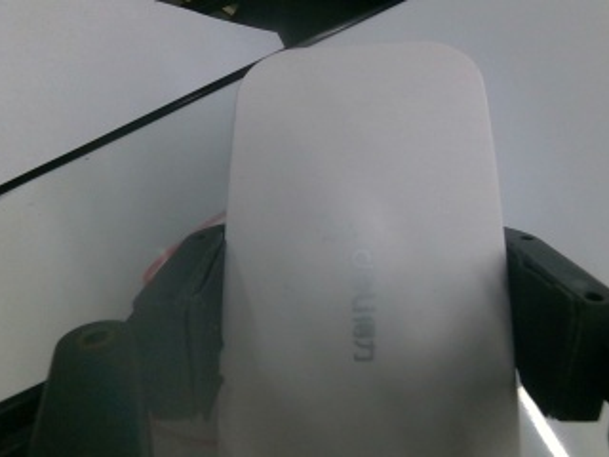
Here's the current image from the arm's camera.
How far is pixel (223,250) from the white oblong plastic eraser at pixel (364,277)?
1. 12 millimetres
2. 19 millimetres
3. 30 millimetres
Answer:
3
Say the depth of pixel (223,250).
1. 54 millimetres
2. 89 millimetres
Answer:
2
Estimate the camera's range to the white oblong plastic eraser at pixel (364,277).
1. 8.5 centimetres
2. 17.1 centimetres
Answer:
1
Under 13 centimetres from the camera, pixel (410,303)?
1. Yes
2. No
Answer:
1
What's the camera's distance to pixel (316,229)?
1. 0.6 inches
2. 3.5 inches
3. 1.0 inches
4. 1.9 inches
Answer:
2
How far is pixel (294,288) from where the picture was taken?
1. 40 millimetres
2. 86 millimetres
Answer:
2
